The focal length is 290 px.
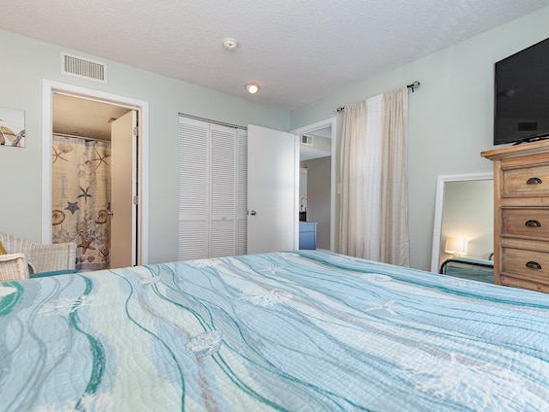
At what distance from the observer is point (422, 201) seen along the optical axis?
2782 millimetres

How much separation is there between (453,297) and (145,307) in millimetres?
985

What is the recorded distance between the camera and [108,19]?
234cm

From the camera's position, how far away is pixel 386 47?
262cm

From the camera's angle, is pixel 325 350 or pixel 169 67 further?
pixel 169 67

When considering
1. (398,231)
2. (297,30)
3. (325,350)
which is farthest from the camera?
(398,231)

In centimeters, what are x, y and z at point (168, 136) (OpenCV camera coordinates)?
(-121, -80, 340)

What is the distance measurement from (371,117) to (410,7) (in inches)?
47.1

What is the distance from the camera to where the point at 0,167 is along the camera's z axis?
99.7 inches

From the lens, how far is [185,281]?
122cm

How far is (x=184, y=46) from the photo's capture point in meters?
2.69

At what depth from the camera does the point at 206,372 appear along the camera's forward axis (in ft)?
1.74

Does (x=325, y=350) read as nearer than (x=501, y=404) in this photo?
No

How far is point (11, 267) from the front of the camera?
1911mm

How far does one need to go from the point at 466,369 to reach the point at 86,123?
5.35 metres

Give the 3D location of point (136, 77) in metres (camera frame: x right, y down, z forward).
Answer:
(-1.47, -1.38, 3.17)

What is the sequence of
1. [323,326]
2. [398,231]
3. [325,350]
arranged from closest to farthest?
[325,350] → [323,326] → [398,231]

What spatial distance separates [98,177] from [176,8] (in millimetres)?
3473

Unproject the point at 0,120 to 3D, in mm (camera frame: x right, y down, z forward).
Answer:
(-2289, -712, 2528)

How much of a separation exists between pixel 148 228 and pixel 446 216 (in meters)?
3.02

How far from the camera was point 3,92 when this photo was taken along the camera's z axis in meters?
2.54

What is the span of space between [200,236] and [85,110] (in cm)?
230
